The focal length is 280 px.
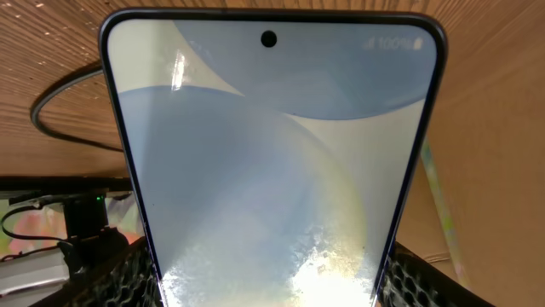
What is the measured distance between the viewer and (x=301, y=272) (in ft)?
0.30

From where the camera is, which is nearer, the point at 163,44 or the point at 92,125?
the point at 163,44

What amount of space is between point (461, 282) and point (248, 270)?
1117mm

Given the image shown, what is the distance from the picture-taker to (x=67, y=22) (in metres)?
0.13

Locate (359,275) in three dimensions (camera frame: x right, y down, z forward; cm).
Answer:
(2.8, 3.9, 9.0)

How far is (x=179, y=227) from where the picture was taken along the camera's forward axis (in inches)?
3.23

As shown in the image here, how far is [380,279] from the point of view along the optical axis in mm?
90

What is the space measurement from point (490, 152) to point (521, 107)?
0.15 metres

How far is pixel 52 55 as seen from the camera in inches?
5.74

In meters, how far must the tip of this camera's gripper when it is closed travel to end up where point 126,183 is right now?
0.52

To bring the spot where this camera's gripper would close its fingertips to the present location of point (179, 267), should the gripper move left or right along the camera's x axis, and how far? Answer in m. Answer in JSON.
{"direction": "left", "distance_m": 0.030}

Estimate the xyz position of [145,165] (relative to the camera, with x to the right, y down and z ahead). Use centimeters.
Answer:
(-3.4, 0.3, 7.3)

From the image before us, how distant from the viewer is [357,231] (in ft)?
0.27

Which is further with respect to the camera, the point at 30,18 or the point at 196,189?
the point at 30,18

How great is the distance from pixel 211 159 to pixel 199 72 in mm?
22

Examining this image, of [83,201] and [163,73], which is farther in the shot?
[83,201]

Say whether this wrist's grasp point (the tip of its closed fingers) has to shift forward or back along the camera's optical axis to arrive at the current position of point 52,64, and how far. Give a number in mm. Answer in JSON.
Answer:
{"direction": "forward", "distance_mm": 59}

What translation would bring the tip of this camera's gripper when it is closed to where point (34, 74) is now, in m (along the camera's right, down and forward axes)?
(-0.137, -0.080, 0.063)

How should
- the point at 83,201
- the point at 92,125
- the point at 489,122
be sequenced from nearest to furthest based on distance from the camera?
1. the point at 92,125
2. the point at 83,201
3. the point at 489,122

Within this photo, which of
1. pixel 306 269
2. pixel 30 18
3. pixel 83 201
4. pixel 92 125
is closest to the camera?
pixel 306 269

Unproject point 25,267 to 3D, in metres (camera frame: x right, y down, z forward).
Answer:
(-0.431, 0.197, 0.478)

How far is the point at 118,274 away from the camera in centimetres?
7.0

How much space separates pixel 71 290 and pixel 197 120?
0.05 meters

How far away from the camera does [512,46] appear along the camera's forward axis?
328mm

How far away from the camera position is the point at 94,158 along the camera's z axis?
0.36 m
